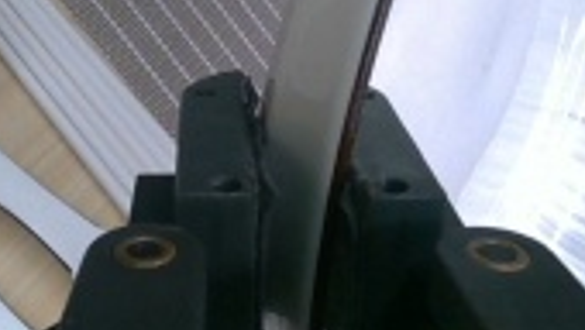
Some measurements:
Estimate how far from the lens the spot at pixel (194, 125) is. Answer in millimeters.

95 millimeters

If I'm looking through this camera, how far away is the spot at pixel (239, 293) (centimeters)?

8.2 centimeters

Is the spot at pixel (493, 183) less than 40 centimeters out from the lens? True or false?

True

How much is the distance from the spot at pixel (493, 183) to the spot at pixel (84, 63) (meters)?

0.153 meters

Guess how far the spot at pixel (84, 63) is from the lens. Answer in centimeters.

27.5 centimeters

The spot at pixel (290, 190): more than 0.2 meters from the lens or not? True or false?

False

